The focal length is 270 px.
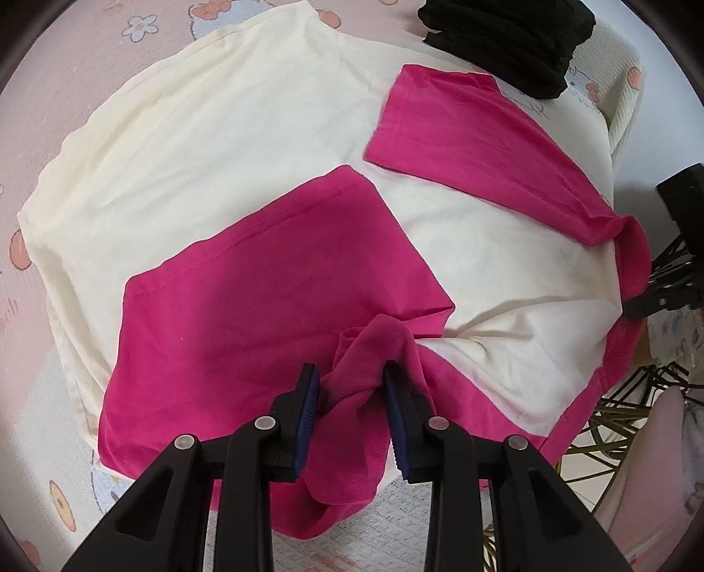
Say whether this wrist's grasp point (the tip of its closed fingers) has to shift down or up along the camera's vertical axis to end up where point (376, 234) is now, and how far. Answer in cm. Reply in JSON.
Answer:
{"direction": "up", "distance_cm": 7.1}

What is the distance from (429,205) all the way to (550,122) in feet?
0.869

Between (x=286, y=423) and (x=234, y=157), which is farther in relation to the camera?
(x=234, y=157)

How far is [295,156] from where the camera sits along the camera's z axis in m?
0.185

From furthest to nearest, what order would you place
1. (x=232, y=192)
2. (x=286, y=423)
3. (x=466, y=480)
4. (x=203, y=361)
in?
(x=232, y=192) → (x=203, y=361) → (x=286, y=423) → (x=466, y=480)

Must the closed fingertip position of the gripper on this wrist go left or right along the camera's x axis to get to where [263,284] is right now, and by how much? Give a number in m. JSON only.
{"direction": "left", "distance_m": 0.046}

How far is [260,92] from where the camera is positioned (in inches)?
8.17

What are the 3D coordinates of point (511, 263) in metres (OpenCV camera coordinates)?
(0.110, -0.021, 0.160)

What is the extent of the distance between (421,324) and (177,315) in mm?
140

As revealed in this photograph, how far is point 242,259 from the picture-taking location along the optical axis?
5.71 inches

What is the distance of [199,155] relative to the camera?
185 mm

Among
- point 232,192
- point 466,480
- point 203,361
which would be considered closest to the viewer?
point 466,480

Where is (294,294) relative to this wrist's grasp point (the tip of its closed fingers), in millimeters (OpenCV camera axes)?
(-28, -35, 8)

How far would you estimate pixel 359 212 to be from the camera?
16.4 centimetres

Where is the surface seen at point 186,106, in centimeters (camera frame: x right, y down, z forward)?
(-17.4, -20.3, 19.7)

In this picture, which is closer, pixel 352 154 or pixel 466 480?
pixel 466 480

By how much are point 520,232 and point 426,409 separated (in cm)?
15.8

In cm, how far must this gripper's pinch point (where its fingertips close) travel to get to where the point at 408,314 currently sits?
4.4

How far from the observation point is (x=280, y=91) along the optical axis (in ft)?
0.684

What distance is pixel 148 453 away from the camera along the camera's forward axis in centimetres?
10.5

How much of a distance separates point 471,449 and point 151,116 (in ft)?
1.211

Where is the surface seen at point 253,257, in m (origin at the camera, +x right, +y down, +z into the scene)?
(-0.054, -0.021, 0.146)

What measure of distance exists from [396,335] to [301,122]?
196mm

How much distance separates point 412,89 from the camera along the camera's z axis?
0.664 ft

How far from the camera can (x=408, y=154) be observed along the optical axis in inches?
7.12

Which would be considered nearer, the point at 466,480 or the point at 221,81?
the point at 466,480

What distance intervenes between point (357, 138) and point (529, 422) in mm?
243
